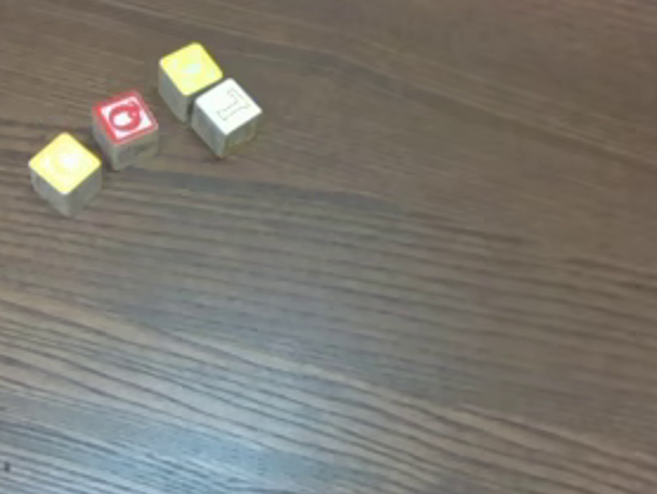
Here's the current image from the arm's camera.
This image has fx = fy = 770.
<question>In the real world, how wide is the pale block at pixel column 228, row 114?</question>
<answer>3.9 cm</answer>
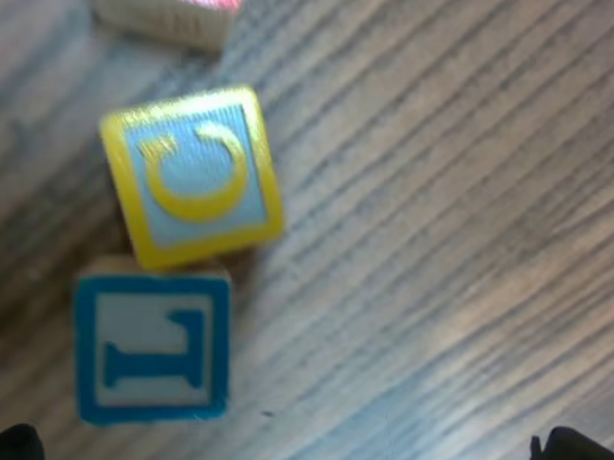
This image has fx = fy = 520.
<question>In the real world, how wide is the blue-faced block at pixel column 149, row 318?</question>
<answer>2.9 cm</answer>
